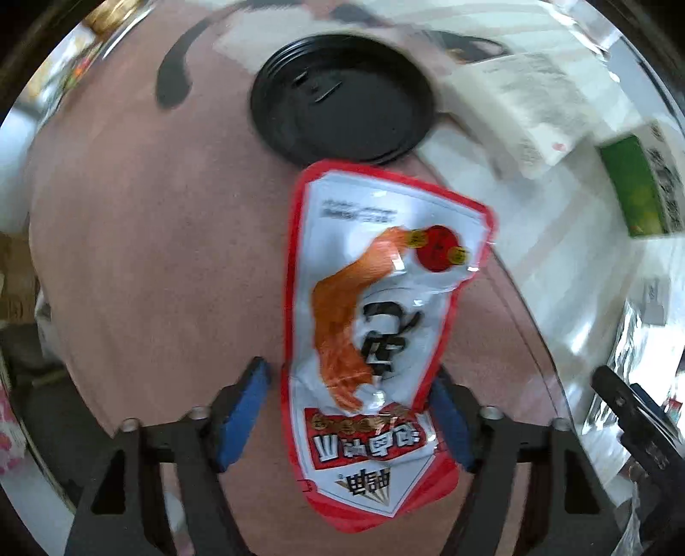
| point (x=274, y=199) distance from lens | 11.1 cm |
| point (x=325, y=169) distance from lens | 8.2 cm |
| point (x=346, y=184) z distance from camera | 8.4 cm |
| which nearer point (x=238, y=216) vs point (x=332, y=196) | point (x=332, y=196) |
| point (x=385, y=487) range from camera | 9.9 cm |
